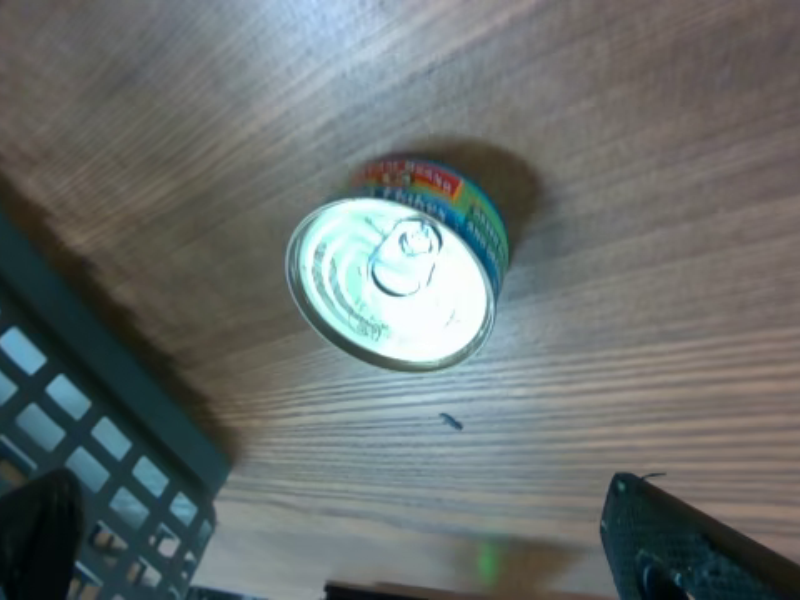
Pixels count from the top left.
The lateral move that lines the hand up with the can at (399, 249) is 1.7 centimeters right.
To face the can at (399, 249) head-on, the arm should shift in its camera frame up.
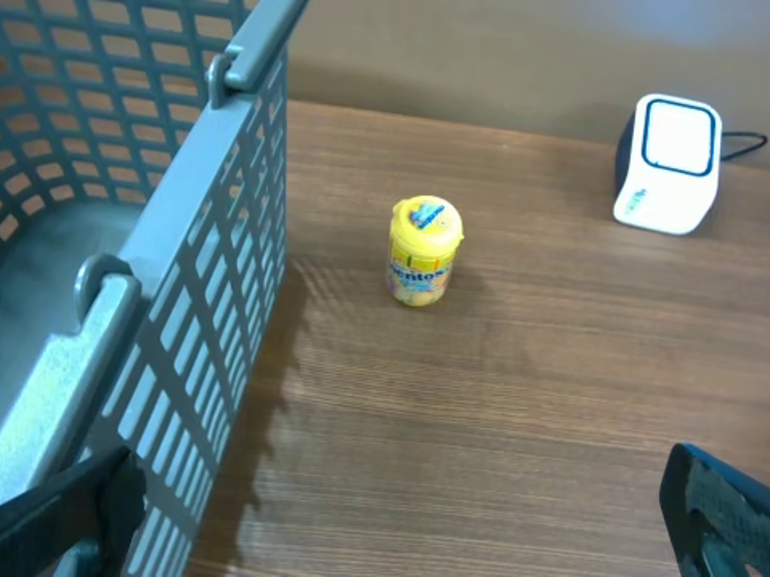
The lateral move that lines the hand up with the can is 1.7 centimeters right.
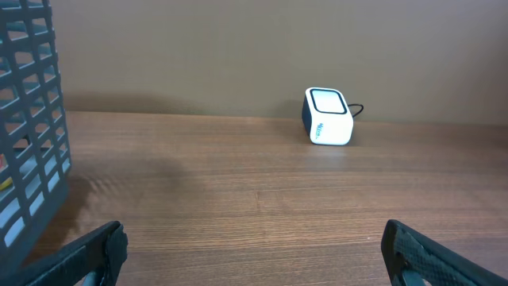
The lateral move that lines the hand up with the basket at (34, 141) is 21.2 centimeters left.
